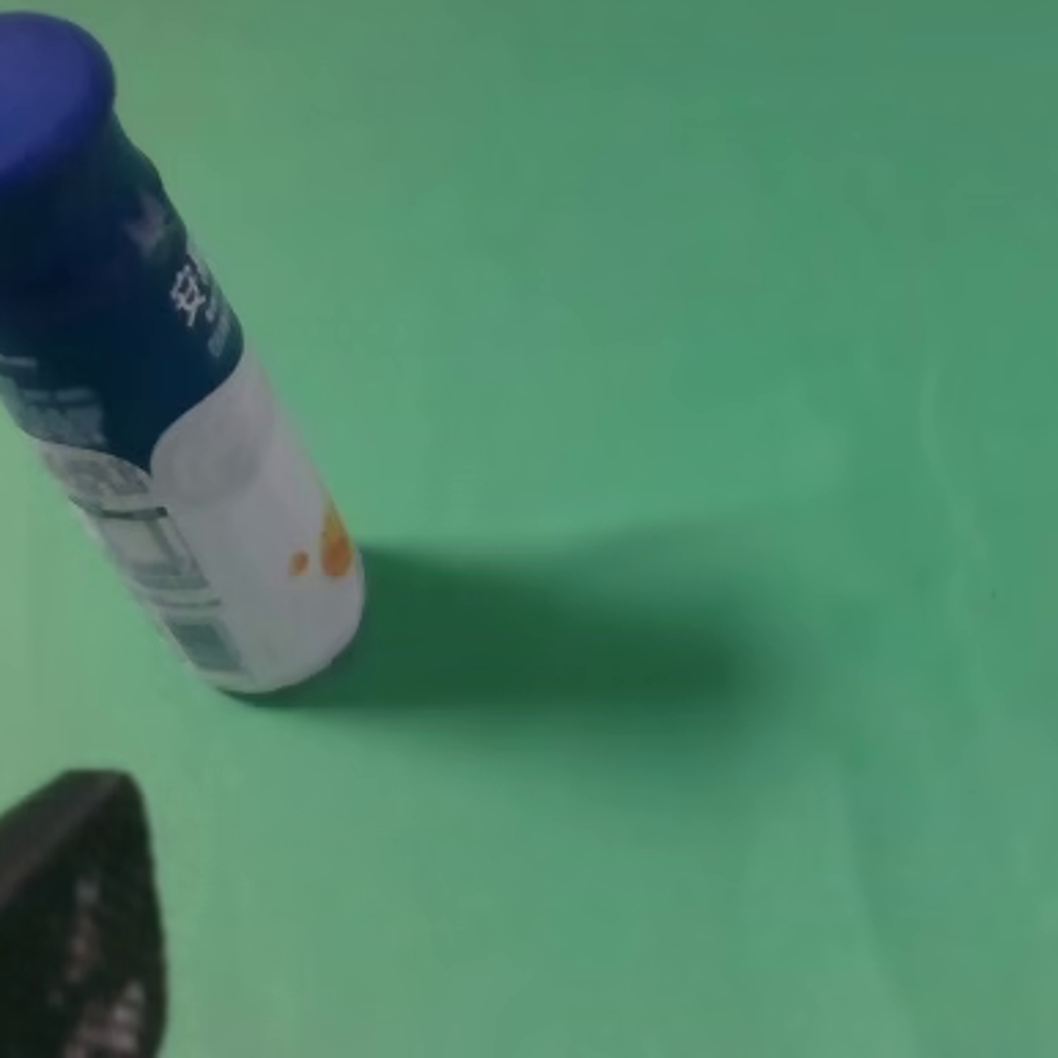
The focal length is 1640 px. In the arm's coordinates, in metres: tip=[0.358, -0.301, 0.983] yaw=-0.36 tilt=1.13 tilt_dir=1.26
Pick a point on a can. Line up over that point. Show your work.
Can: at (53, 248)
Where the gripper would land: below the image
Error right in the image ≈ -0.128 m
Error up in the image ≈ 0.157 m
Image right, in the arm's axes = (cos(yaw), sin(yaw)) = (cos(-0.36), sin(-0.36)) = (0.936, -0.352)
Image up, in the arm's axes = (-sin(yaw), cos(yaw)) = (0.352, 0.936)
Move = error right × image right + error up × image up = -0.128 × (0.936, -0.352) + 0.157 × (0.352, 0.936) = (-0.065, 0.192) m
Target = tip + move = (0.358, -0.301) + (-0.065, 0.192) = (0.293, -0.109) m
Length of the move = √((-0.065)² + 0.192²) = 0.203 m
Lined up before the move (within 0.02 m)? 0.203 ≥ 0.02, so no
